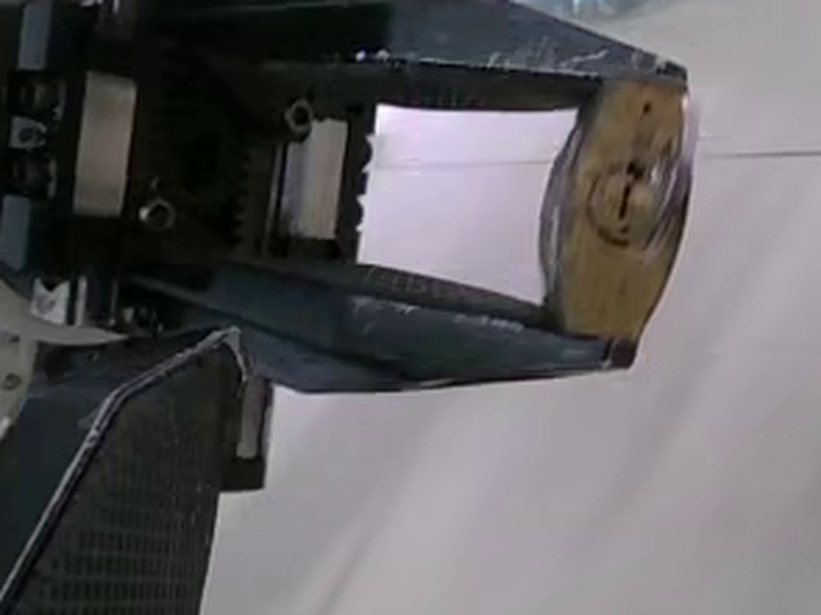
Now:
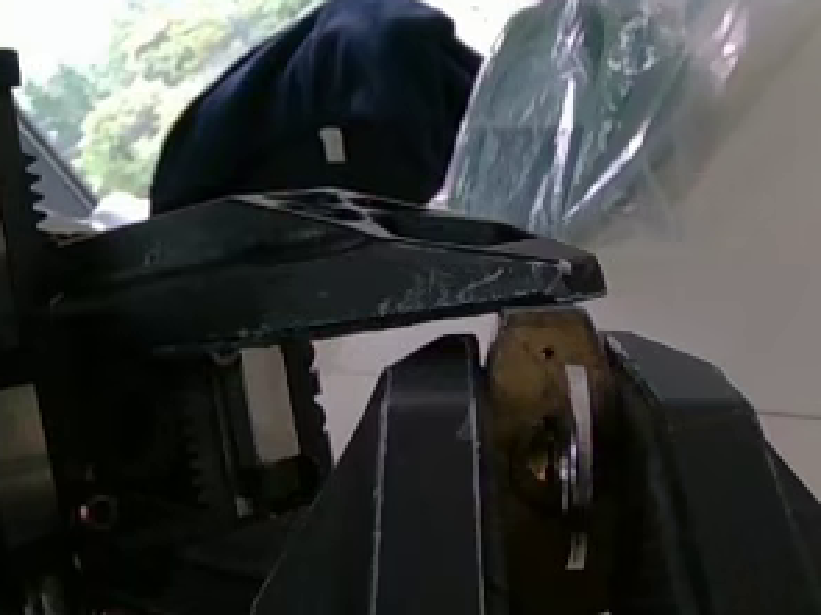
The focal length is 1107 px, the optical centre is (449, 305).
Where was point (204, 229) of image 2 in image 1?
moved
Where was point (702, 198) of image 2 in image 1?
out of view
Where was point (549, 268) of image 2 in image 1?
moved
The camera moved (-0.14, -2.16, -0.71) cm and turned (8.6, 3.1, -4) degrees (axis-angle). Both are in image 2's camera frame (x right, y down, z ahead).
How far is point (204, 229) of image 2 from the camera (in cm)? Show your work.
Match in image 1: it moved, so can't triangulate
Estimated depth ≈ 12.7 cm
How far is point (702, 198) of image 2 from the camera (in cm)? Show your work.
Match in image 1: out of view, so can't triangulate
Estimated depth ≈ 47.0 cm
